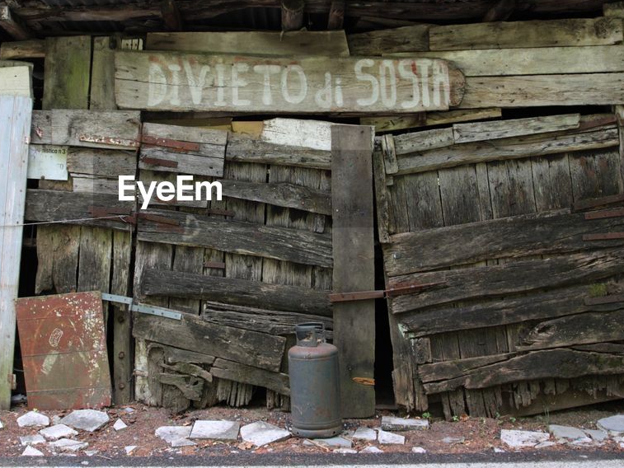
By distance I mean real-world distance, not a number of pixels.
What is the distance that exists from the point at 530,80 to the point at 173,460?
4.31 m

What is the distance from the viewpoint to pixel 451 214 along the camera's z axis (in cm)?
597

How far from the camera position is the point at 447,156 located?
19.4 ft

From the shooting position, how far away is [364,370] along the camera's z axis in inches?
232

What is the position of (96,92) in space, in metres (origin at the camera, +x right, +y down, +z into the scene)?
(-1.95, -1.28, 5.87)

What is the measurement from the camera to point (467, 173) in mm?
5980

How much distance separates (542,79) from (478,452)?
3.17m

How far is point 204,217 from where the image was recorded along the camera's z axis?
5.85 metres

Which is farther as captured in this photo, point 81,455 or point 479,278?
point 479,278

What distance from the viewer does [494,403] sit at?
605 cm

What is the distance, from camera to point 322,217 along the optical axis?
5.94 m

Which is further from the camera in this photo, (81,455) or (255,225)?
(255,225)

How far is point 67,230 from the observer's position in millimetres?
5860

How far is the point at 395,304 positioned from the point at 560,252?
4.85 feet

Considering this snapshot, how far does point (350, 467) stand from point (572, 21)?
167 inches

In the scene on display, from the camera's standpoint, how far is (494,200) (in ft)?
19.6

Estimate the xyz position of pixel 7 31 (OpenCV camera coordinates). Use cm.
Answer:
(-273, -181, 569)

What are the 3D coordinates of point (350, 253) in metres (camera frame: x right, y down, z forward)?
(0.33, 0.16, 5.88)

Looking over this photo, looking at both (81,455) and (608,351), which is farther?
(608,351)

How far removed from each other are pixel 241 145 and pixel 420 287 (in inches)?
77.9

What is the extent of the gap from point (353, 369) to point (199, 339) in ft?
4.41
